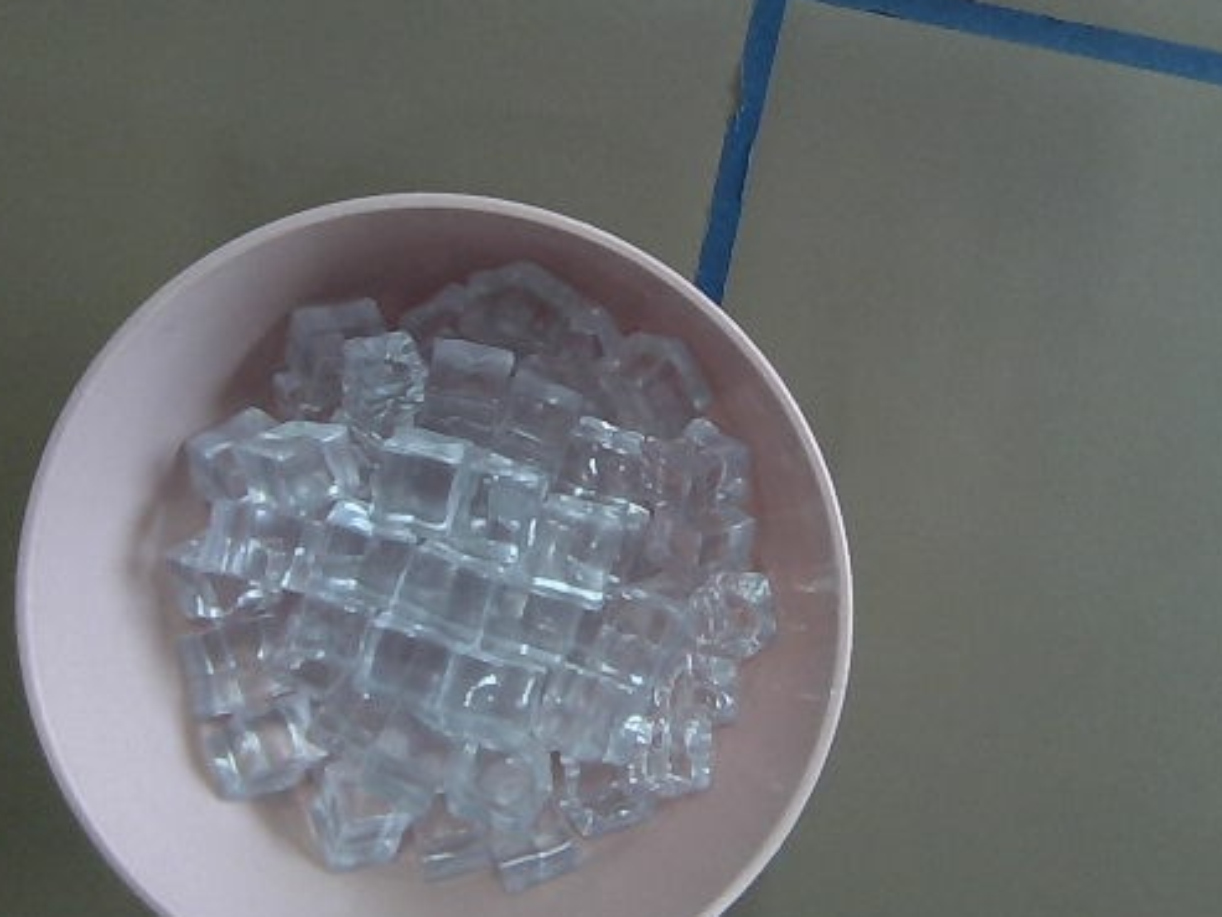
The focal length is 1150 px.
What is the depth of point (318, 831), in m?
0.327
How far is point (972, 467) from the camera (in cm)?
37.0
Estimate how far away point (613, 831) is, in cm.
33.2
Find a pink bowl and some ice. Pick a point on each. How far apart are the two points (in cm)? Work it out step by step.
Pink bowl: pixel (90, 620), depth ≈ 29.8 cm
Ice: pixel (447, 571), depth ≈ 31.2 cm
Gap across the image ≈ 9.1 cm
Depth gap = 31.2 − 29.8 = 1.4 cm
Total distance = √(gap across the image² + depth gap²) = √(9.1² + 1.4²) = 9.2 cm
